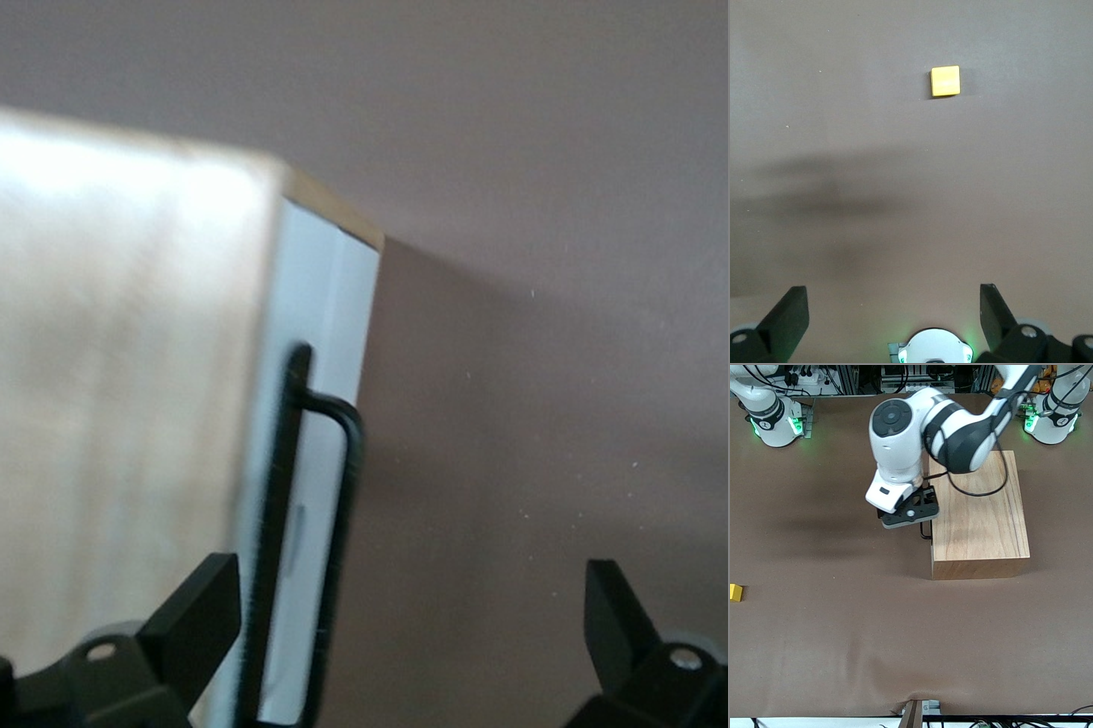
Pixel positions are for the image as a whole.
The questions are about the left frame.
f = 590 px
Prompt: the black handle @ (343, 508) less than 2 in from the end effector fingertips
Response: No

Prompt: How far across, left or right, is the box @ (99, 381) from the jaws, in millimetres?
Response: Left by 110 mm

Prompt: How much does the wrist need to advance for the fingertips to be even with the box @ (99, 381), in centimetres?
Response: 4.1 cm

